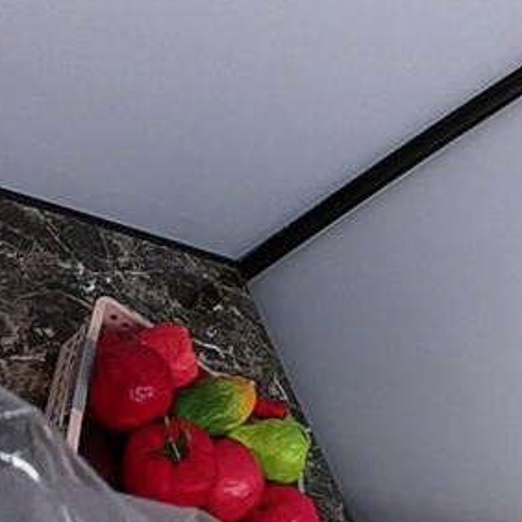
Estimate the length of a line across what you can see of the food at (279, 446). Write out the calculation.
Physical size ≈ 6.7 cm
Opposite edges: (258, 422), (302, 472)
Size in the image = sqrt((302 - 258)^2 + (472 - 422)^2) = 67 px
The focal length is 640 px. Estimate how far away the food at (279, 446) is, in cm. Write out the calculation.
Depth = focal length * physical size / size in the image = 640 * 6.7 / 67 = 64.0 cm
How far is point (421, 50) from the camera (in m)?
0.792
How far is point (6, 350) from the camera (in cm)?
53.5
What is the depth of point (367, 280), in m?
1.027
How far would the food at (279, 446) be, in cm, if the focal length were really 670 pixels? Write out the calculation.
Depth = focal length * physical size / size in the image = 670 * 6.7 / 67 = 67.0 cm
